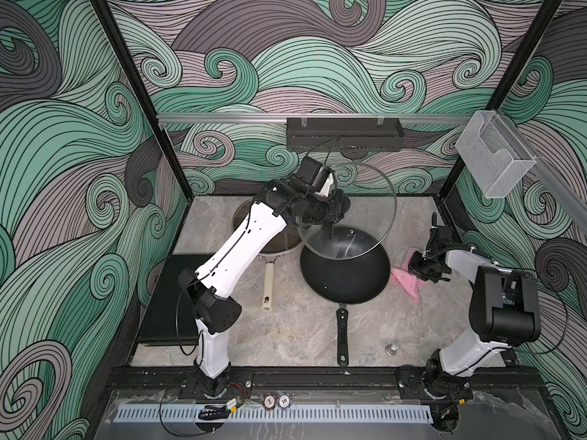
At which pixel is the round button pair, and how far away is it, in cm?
(269, 399), 72.2 cm
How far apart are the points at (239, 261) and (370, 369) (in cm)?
57.9
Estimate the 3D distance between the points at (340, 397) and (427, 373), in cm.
24.3
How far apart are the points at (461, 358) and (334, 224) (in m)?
0.400
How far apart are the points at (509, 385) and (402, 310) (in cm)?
33.2
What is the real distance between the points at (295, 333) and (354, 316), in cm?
20.1
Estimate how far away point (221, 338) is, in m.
0.573
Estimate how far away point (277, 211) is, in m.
0.491
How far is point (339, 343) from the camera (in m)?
0.733
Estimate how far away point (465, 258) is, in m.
0.610
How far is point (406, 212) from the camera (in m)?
1.173
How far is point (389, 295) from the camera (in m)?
0.928
